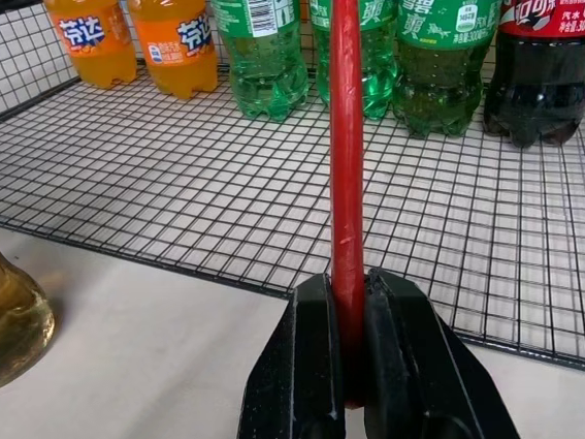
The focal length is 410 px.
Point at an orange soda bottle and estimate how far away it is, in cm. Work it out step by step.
Pixel: (173, 31)
Opposite edges: (143, 52), (211, 38)
Size in pixels = sqrt((211 - 143)**2 + (52 - 38)**2) = 69 px
Actual size ~ 5.8 cm
Distance from the camera = focal length * actual size / size in pixels = 410 * 5.8 / 69 = 34.5 cm
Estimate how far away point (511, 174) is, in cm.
25.4
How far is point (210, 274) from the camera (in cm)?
20.7
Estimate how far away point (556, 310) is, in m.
0.176
